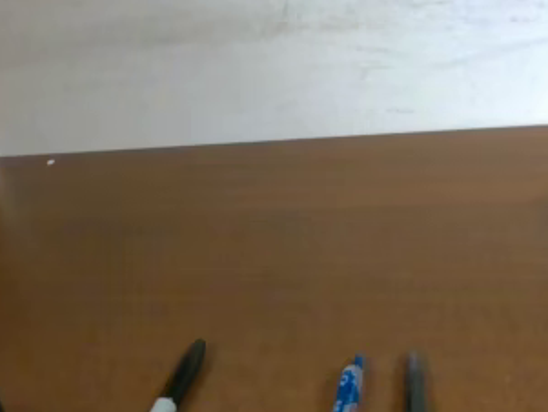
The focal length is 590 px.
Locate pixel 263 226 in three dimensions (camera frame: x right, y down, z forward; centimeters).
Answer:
(-0.9, 1.8, 50.0)

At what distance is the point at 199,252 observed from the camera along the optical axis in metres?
0.478

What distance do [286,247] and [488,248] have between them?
0.496 feet

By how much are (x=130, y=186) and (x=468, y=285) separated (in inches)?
14.37

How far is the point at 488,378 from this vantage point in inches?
12.39

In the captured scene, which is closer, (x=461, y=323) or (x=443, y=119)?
(x=461, y=323)

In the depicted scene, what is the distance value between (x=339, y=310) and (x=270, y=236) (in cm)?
11.6

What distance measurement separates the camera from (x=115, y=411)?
0.341m

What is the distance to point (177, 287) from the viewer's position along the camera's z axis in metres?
0.441

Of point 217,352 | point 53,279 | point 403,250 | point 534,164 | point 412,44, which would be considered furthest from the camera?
point 412,44

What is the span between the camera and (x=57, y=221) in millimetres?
573

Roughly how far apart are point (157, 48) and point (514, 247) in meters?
0.424

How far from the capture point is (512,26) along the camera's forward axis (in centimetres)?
54.8

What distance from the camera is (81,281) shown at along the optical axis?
1.551 ft

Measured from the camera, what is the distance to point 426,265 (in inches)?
16.23

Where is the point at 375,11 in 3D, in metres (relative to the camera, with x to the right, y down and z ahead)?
(0.100, -0.189, 0.571)

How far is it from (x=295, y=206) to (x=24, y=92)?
1.282ft

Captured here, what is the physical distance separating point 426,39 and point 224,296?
0.329 m

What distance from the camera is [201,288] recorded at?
434 millimetres

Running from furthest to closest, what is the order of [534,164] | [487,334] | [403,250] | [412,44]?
[412,44] > [534,164] > [403,250] > [487,334]

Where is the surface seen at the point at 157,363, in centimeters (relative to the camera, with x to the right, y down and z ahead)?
(-7.2, 9.8, 37.1)

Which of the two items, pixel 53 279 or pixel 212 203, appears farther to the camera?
pixel 212 203

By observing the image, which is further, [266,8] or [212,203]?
[266,8]
